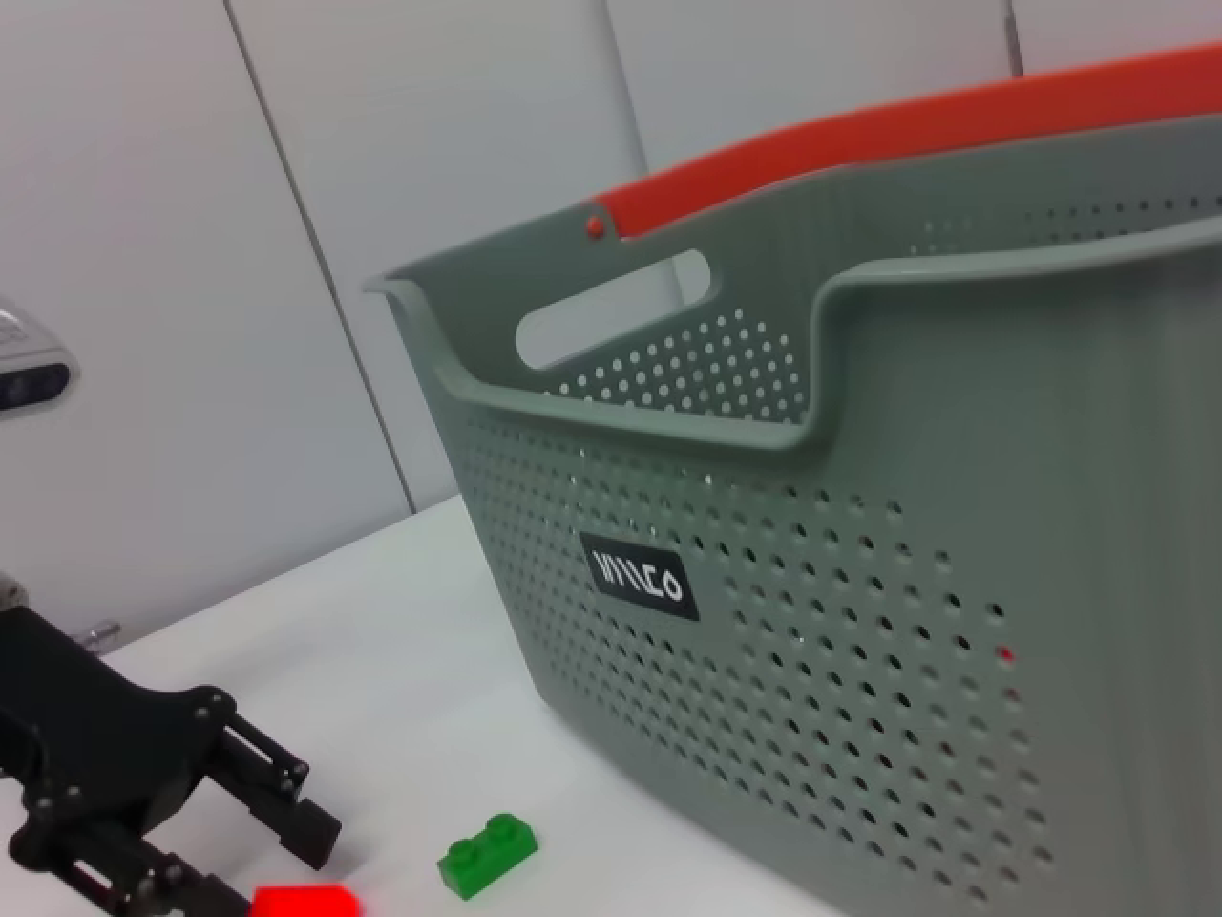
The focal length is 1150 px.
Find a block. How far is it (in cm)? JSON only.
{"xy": [478, 860], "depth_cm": 40.1}
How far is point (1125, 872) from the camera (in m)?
0.243
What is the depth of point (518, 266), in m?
0.501
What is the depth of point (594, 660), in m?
0.405
